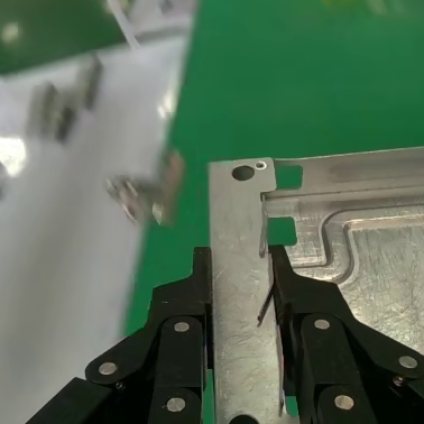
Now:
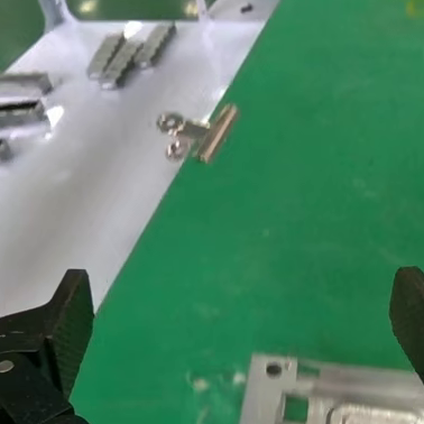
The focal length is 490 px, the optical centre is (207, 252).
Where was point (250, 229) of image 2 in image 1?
hidden
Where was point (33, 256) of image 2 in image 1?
[27, 343]
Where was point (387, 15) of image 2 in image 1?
[302, 12]
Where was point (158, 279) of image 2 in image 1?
hidden
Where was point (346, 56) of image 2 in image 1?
[274, 67]
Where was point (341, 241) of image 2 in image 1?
hidden
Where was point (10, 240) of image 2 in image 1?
[1, 332]
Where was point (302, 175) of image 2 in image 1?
hidden
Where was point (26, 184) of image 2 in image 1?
out of view
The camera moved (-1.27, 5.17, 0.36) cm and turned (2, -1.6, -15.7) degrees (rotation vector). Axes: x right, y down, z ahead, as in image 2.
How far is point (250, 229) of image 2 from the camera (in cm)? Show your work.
Same point in image 1: hidden, so can't triangulate
Depth ≈ 34.2 cm
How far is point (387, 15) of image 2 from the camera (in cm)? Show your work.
Same point in image 1: (302, 12)
Lens distortion: small
Corrected for the turn = (302, 12) rotated by (-2, 1.6, 15.7) degrees = (373, 67)
Disparity in y = 67 - 15 = 52 px
Pixels from centre = 67 - 252 = -185 px
Depth = (focal length · move down - pixels from centre · move ahead) / disparity = (490 · 5.17 - (-185) · 0.36) / 52 = (2533.3 - (-66.6)) / 52 = 2599.9 / 52 = 50.0 cm
